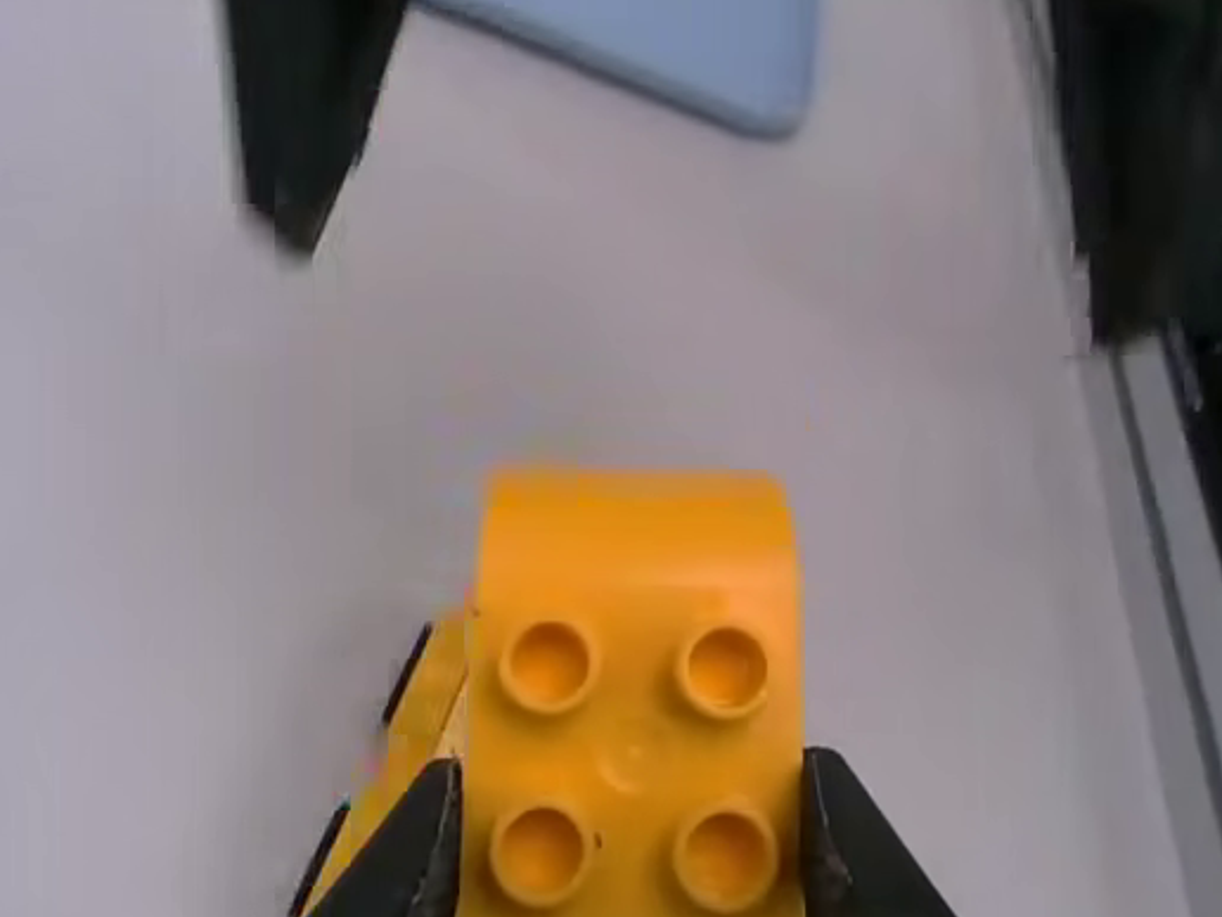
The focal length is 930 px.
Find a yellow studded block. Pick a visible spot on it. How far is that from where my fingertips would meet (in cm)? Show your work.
Where the fingertips would meet: at (603, 814), depth ≈ 9.5 cm
Yellow studded block: at (628, 901), depth ≈ 8.2 cm
Ahead = object depth − fingertip depth = 8.2 − 9.5 = -1.3 cm
Right of the fingertips ≈ 0.2 cm
Down from the fingertips ≈ 0.3 cm
Distance = √(ahead² + right² + down²) = √((-1.3)² + 0.2² + 0.3²) = 1.3 cm
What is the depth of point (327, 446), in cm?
27.8
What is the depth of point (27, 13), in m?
0.341
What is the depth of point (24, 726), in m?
0.212
